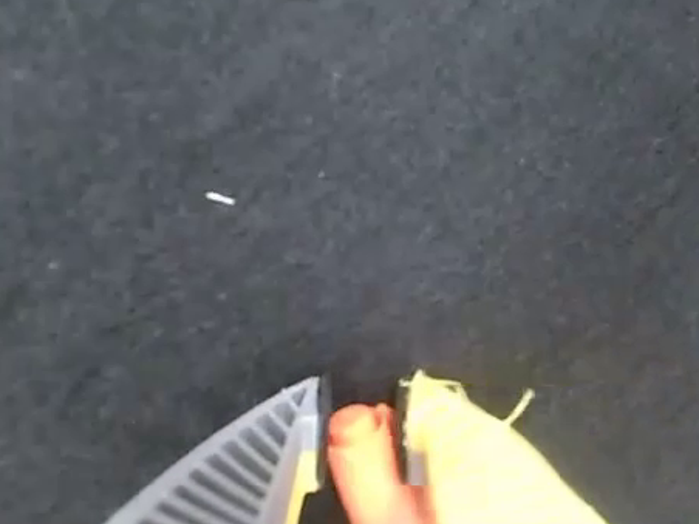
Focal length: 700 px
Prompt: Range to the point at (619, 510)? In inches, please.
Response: 6.3 in

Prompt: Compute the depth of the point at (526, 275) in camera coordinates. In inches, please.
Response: 5.4 in

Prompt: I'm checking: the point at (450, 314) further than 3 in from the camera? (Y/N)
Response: Y

